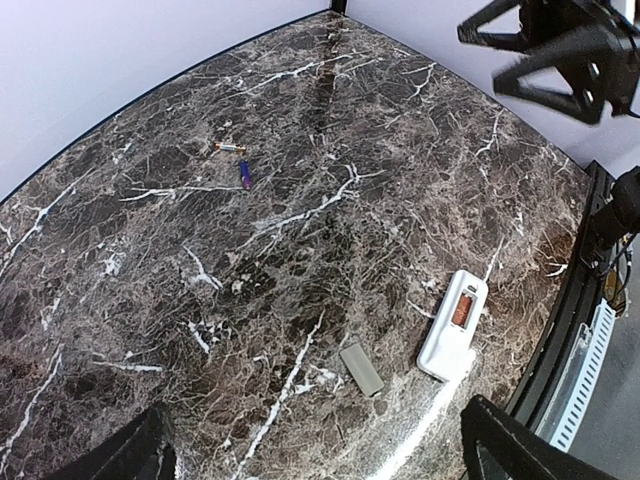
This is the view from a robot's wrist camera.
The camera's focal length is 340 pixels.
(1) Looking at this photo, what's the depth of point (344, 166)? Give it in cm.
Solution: 46.4 cm
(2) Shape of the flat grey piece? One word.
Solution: Rectangular
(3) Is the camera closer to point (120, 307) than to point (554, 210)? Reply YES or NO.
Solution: YES
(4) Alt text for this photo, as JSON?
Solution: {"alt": "Small objects spread out on a dark marble-patterned surface with white veins"}
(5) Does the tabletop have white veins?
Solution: Yes, it does.
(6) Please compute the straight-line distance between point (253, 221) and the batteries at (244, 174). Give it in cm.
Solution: 6.8 cm
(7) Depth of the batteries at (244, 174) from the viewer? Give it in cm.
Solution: 43.2 cm
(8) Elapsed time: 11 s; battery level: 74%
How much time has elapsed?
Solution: The elapsed time is 11 s.
